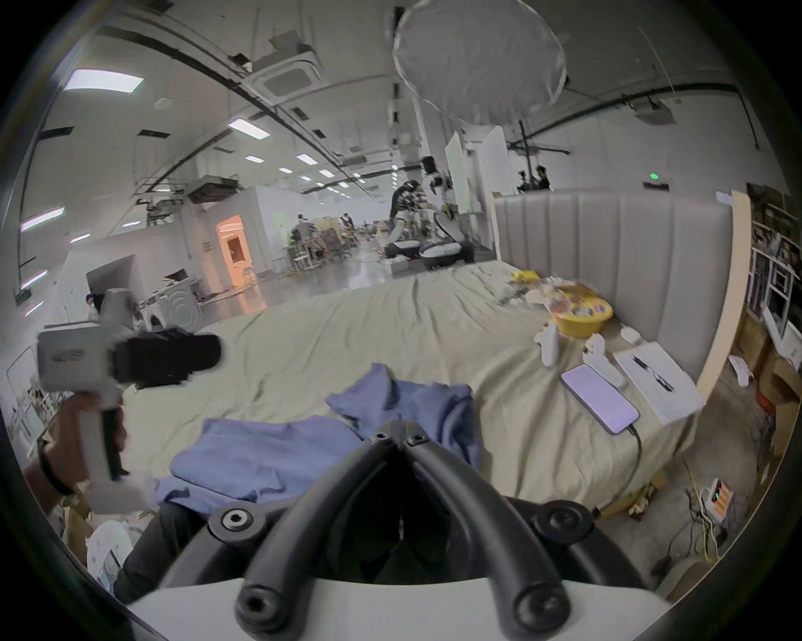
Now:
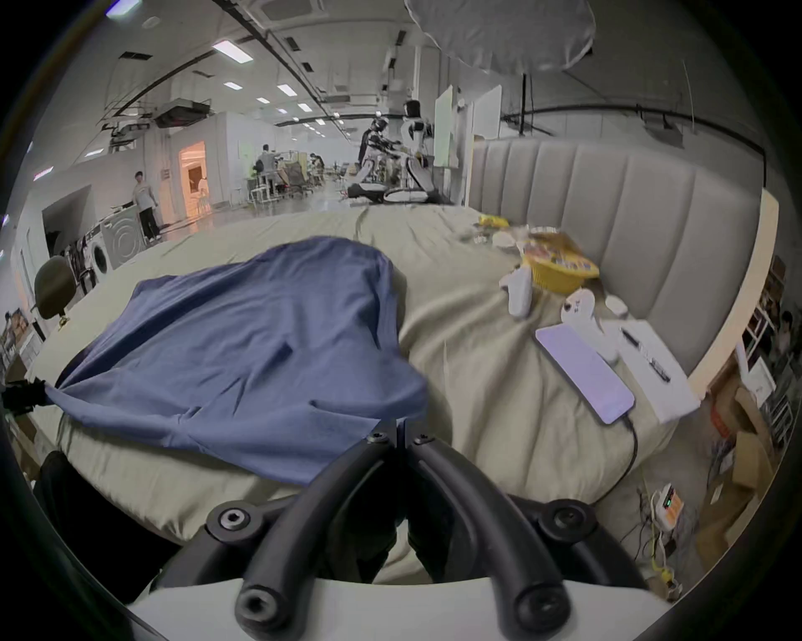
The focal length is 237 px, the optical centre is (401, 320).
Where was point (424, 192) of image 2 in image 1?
[456, 243]
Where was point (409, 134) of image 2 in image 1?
[431, 190]
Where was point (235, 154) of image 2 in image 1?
[271, 225]
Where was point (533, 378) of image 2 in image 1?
[560, 409]
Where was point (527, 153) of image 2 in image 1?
[540, 206]
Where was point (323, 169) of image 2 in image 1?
[354, 229]
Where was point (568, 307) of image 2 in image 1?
[586, 350]
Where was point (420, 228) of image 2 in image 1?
[465, 295]
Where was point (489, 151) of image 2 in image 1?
[508, 207]
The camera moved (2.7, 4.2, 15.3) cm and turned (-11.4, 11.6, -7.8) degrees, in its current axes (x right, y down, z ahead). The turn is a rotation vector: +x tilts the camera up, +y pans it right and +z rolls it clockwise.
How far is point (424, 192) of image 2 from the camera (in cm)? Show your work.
Match in image 1: (456, 243)
Lens distortion: too large to triangulate
Depth by eye ≈ 262.7 cm
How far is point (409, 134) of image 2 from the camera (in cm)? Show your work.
Match in image 1: (431, 190)
Lens distortion: too large to triangulate
Depth by eye ≈ 217.2 cm
